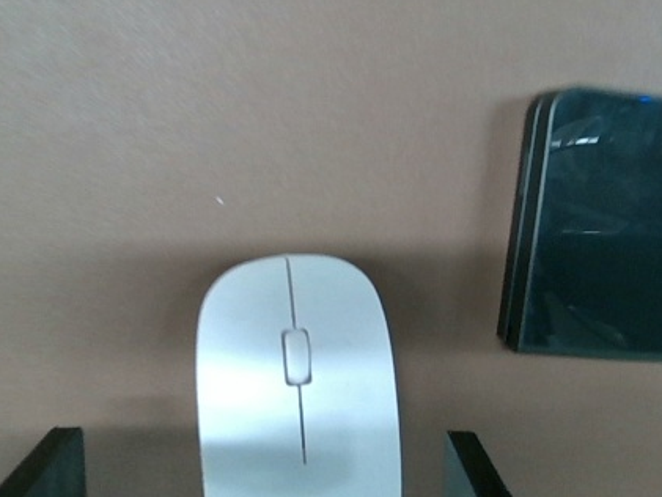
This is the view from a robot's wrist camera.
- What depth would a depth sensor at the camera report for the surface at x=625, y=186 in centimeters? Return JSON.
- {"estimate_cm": 19.1}
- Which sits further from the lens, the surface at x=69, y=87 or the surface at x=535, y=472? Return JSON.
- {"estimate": "surface at x=535, y=472"}
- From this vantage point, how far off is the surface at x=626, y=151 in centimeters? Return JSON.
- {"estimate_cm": 19.0}
